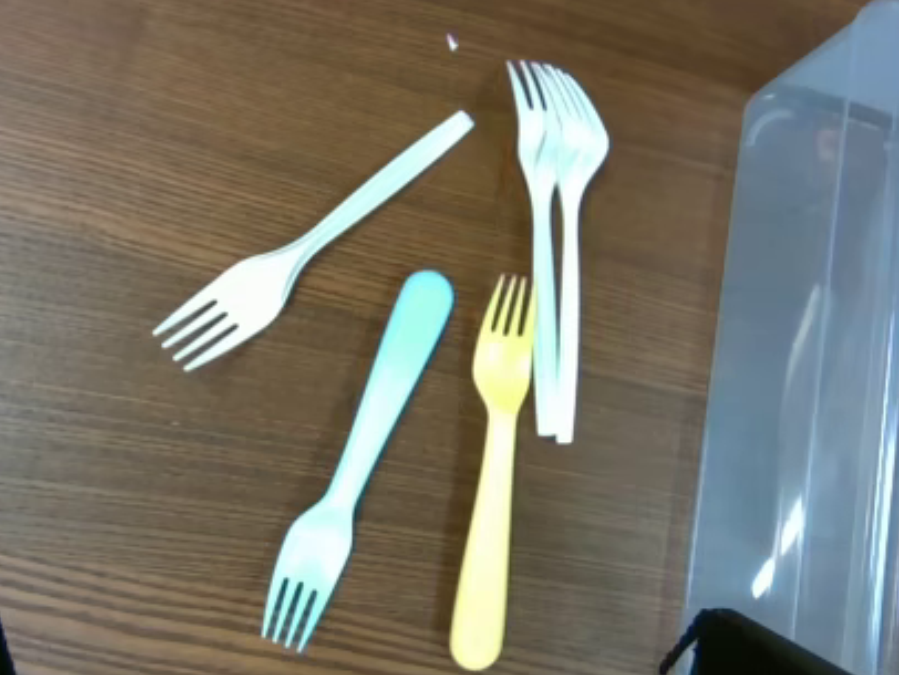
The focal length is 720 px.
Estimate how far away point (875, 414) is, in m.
0.230
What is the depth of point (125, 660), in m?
0.265
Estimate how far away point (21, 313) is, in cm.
26.9
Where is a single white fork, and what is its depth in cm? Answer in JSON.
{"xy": [311, 244], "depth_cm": 29.1}
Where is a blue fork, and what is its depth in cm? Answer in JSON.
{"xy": [364, 441], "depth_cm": 28.7}
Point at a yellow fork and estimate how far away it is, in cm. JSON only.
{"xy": [490, 487], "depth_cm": 29.4}
